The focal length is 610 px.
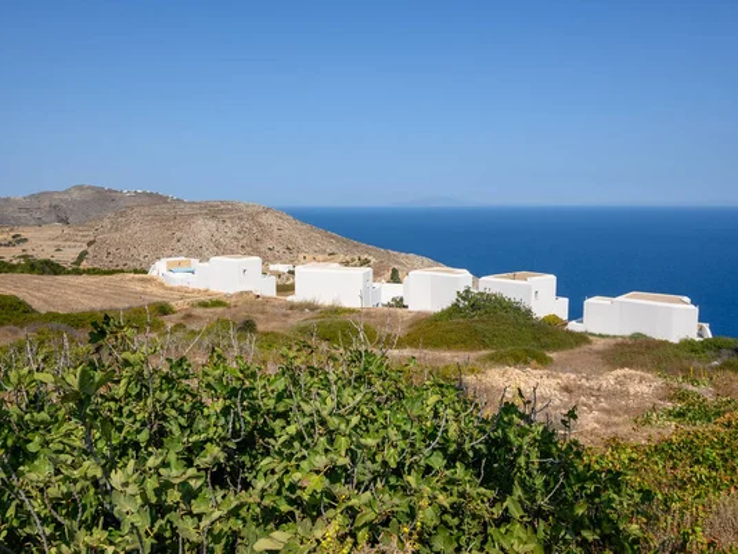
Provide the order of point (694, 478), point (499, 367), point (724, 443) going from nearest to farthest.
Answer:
point (694, 478), point (724, 443), point (499, 367)

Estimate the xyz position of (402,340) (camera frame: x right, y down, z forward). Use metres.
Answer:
(1.17, 2.21, 21.50)

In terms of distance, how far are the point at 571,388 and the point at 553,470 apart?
10.3 m

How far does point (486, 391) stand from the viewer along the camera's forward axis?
1037 centimetres

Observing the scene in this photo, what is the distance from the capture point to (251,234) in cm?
6613

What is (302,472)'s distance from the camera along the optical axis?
9.33ft

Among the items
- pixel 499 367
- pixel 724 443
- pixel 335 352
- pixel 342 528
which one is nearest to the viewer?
pixel 342 528

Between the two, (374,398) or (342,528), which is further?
(374,398)

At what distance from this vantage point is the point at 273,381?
3.93 meters

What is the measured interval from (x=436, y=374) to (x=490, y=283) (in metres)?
24.5

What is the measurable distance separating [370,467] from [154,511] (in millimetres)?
970

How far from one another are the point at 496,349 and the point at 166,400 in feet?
56.7

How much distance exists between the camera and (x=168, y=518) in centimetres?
248

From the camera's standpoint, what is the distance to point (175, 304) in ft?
96.1

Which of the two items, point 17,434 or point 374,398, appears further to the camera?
point 374,398

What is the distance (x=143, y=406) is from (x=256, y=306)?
2620 centimetres

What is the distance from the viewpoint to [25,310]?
2540cm

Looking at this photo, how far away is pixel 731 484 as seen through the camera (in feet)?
22.2

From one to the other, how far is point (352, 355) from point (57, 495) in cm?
251

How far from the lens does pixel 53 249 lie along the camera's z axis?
6092cm

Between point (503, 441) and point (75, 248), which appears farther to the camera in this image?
point (75, 248)

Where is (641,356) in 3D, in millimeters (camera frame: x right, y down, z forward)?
(8442, 2465, 18825)

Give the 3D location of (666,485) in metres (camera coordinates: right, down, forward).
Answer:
(3.28, 2.29, 6.69)
